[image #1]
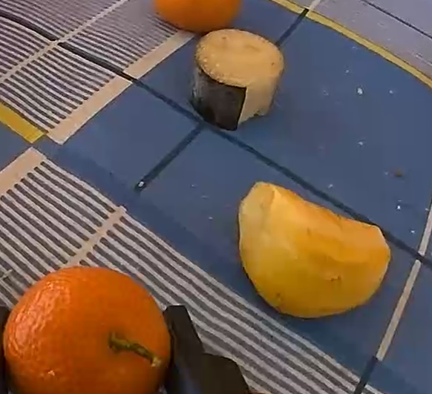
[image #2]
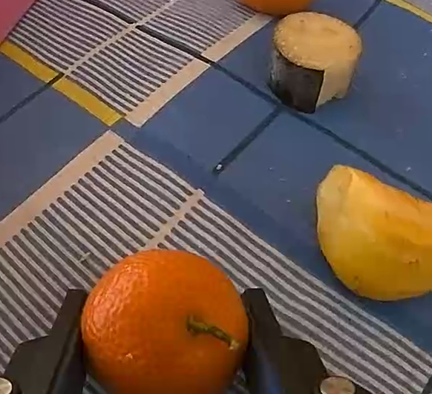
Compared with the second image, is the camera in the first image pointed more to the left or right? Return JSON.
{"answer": "right"}

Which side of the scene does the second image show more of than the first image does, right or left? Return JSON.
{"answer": "left"}

